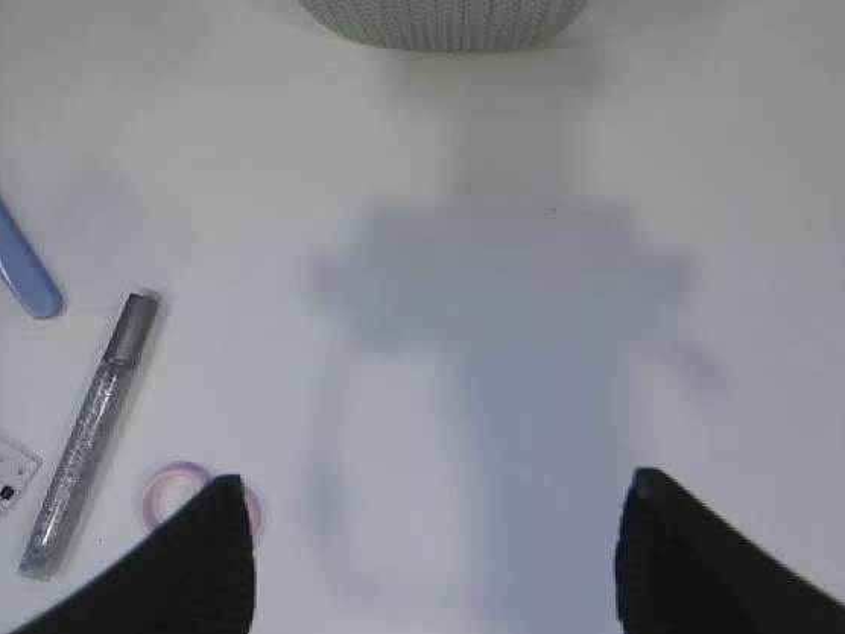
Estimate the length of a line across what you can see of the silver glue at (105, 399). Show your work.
Actual size ≈ 13.1 cm
Edge pixels: (33, 578), (148, 295)
Size in the image = √((148 − 33)² + (578 − 295)²) = 305 px
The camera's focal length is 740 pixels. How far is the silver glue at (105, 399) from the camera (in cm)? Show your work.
Depth = focal length × actual size ÷ size in the image = 740 × 13.1 ÷ 305 = 31.8 cm
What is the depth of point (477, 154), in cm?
34.7
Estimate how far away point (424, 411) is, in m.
0.336
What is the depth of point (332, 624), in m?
0.327
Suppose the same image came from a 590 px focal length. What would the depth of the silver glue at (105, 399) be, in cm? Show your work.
Depth = focal length × actual size ÷ size in the image = 590 × 13.1 ÷ 305 = 25.3 cm
